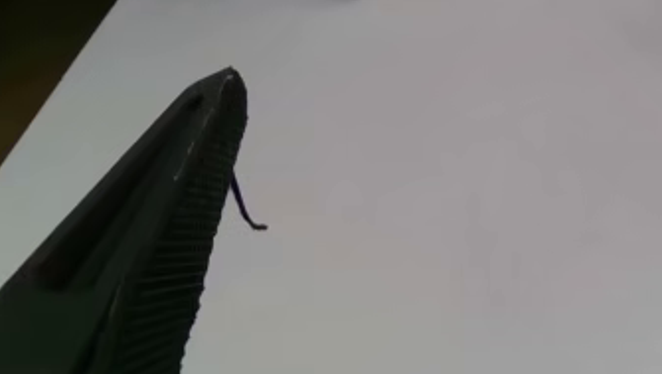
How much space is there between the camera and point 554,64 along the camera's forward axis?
0.38 m

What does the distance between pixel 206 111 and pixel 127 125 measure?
32.8 cm

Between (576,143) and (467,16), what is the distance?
146 millimetres

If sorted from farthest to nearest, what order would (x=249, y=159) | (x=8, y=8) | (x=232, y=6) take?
(x=8, y=8) → (x=232, y=6) → (x=249, y=159)

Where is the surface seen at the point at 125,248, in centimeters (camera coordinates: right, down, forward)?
(-2.5, 0.7, 8.5)

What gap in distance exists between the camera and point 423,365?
0.27 meters

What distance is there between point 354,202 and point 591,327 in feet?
0.43

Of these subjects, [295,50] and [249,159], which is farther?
[295,50]

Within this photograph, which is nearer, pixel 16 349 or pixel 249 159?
pixel 16 349

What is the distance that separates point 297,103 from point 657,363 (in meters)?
0.25

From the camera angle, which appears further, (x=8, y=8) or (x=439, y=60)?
(x=8, y=8)

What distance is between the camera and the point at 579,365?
0.25m

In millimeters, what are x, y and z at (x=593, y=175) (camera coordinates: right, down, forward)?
(136, -6, 316)

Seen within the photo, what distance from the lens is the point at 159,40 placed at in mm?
483

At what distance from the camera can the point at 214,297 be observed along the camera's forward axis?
313 millimetres

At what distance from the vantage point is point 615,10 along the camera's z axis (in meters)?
0.41

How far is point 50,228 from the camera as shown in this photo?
0.37 m

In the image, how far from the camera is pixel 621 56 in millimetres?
375

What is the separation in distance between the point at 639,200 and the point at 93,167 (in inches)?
11.93

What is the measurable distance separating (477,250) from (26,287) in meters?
0.24

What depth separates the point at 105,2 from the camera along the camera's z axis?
2171 mm

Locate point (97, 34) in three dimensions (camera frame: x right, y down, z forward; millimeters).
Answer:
(-174, -116, 503)

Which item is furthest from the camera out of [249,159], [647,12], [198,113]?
[647,12]
